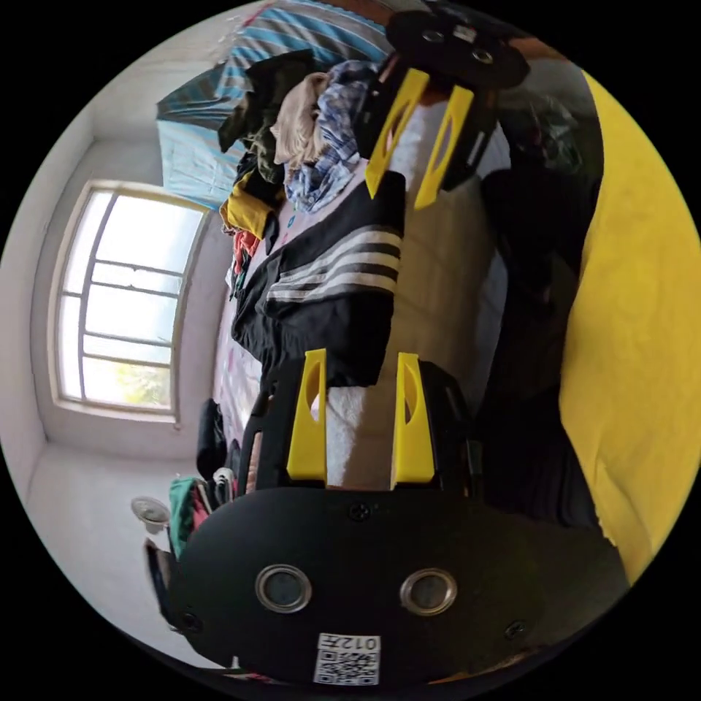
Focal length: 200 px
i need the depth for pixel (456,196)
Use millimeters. Roughly 215 mm from the viewpoint.
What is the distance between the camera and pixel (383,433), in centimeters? Pixel (383,433) sits about 21 cm away.
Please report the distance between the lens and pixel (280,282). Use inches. About 11 in from the camera.
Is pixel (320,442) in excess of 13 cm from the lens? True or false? False
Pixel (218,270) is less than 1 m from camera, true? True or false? False
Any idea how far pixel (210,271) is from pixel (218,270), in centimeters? Roughly 8 cm.
